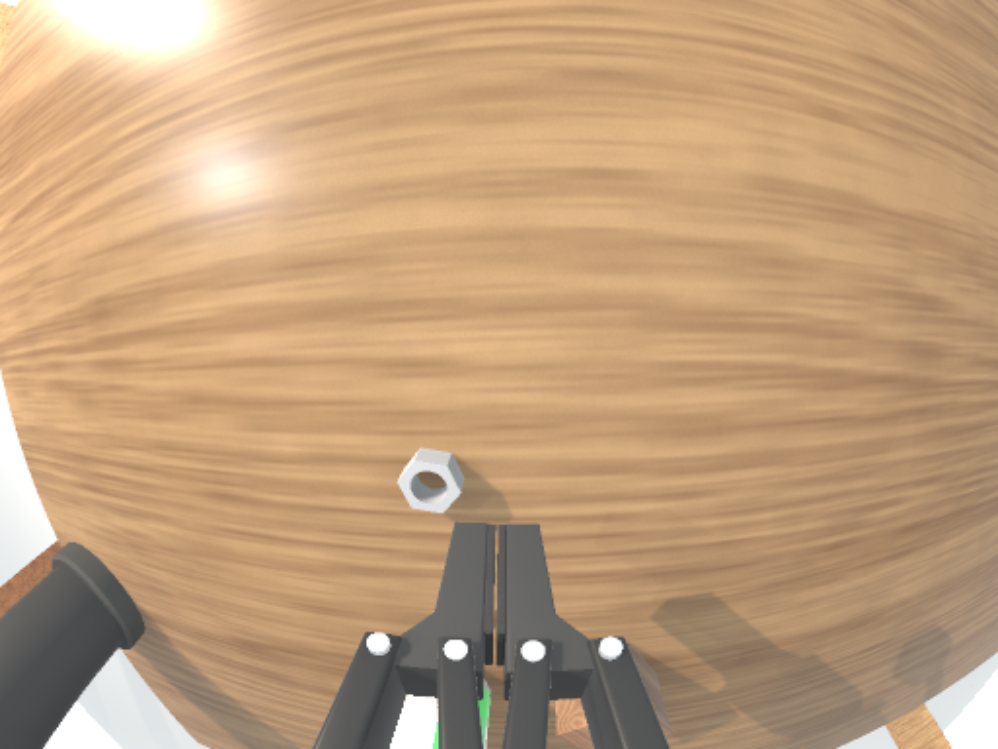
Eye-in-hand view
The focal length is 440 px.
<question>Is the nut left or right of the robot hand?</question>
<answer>The nut? left.</answer>
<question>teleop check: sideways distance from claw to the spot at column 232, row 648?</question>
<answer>Roughly 6.5 inches left for the spot at column 232, row 648.</answer>
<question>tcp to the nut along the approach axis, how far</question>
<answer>Looks like 1.5 inches.</answer>
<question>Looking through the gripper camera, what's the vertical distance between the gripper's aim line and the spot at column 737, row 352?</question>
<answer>Around 1.4 inches up, I think.</answer>
